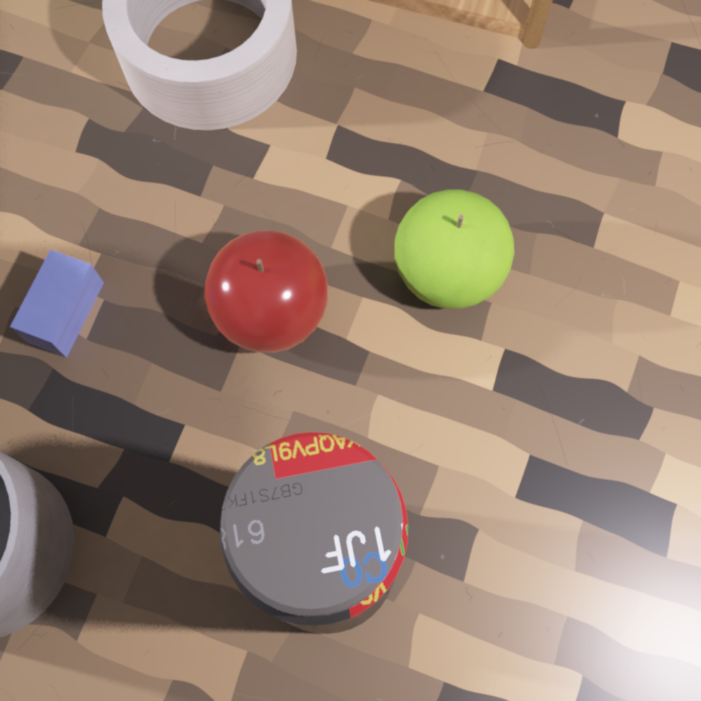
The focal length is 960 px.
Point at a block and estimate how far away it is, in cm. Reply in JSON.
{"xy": [57, 303], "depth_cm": 48.7}
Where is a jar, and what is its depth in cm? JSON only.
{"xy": [314, 531], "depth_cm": 32.5}
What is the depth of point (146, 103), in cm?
54.3
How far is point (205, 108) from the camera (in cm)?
52.5
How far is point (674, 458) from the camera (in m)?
0.486
